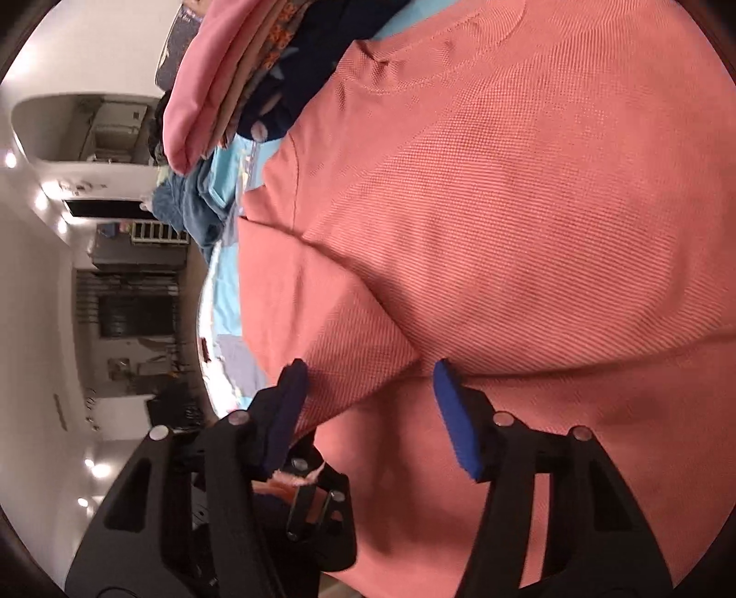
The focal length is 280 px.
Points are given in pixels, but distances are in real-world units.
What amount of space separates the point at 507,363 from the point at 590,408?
1.58 inches

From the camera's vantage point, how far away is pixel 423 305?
0.13m

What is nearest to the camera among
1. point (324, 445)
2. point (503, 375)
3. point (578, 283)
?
point (578, 283)

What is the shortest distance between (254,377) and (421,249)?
1.693ft

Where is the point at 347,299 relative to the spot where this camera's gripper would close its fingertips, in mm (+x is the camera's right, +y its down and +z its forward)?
(-12, -33, 22)

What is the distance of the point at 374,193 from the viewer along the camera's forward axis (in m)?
0.15

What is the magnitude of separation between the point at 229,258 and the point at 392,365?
0.69 meters

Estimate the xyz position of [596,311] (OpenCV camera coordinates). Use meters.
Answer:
(0.079, 0.006, 0.074)

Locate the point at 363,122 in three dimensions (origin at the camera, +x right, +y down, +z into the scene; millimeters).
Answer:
(-3, -108, 156)

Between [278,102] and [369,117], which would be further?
[278,102]

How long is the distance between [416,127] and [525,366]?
12.4 centimetres

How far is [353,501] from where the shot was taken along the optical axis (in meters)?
0.16

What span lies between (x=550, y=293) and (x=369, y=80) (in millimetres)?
171

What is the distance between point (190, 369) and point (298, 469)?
4720mm

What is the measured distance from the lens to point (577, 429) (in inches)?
2.49

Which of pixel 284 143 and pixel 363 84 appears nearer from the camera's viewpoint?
pixel 363 84

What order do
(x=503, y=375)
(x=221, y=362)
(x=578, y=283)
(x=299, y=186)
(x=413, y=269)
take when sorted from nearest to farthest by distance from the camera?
(x=578, y=283)
(x=503, y=375)
(x=413, y=269)
(x=299, y=186)
(x=221, y=362)

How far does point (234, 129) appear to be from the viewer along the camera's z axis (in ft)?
0.70

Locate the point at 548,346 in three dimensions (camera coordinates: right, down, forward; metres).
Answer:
(0.066, 0.019, 0.087)

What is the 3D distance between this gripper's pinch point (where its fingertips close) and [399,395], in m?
0.03

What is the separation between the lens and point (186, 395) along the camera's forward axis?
3198mm

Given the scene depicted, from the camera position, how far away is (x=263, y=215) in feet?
0.81

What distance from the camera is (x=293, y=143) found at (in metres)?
0.22

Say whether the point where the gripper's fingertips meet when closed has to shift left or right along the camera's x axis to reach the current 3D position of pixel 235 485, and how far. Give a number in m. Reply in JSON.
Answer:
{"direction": "left", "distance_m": 0.032}

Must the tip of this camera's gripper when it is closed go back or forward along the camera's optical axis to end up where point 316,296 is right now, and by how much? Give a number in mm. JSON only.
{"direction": "forward", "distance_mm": 50}

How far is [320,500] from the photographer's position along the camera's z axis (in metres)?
0.13

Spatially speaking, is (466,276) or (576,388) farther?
(466,276)
